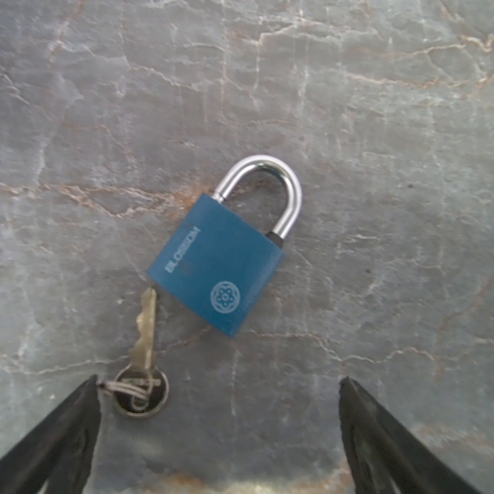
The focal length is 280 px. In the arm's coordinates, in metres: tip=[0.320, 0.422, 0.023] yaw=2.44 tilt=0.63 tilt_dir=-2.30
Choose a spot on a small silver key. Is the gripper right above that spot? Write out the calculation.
Small silver key: at (141, 374)
Spot straight below the gripper: (215, 384)
Error right in the image: about -0.027 m
Error up in the image: about 0.004 m
Image right, in the arm's axes = (cos(yaw), sin(yaw)) = (cos(2.44), sin(2.44)) = (-0.764, 0.645)
Image up, in the arm's axes = (-sin(yaw), cos(yaw)) = (-0.645, -0.764)
Move = error right * image right + error up * image up = -0.027 * (-0.764, 0.645) + 0.004 * (-0.645, -0.764) = (0.018, -0.020) m
Goal = tip + move = (0.320, 0.422) + (0.018, -0.020) = (0.338, 0.402) m
Distance to move = sqrt(0.018^2 + (-0.020)^2) = 0.027 m
Lined up (within 0.02 m)? 0.027 >= 0.02, so no
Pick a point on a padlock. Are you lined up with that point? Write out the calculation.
Padlock: at (215, 264)
Spot straight below the gripper: (215, 384)
Error right in the image: about 0.000 m
Error up in the image: about 0.042 m
Image right, in the arm's axes = (cos(yaw), sin(yaw)) = (cos(2.44), sin(2.44)) = (-0.764, 0.645)
Image up, in the arm's axes = (-sin(yaw), cos(yaw)) = (-0.645, -0.764)
Move = error right * image right + error up * image up = 0.000 * (-0.764, 0.645) + 0.042 * (-0.645, -0.764) = (-0.027, -0.032) m
Goal = tip + move = (0.320, 0.422) + (-0.027, -0.032) = (0.293, 0.390) m
Distance to move = sqrt((-0.027)^2 + (-0.032)^2) = 0.042 m
Lined up (within 0.02 m)? 0.042 >= 0.02, so no
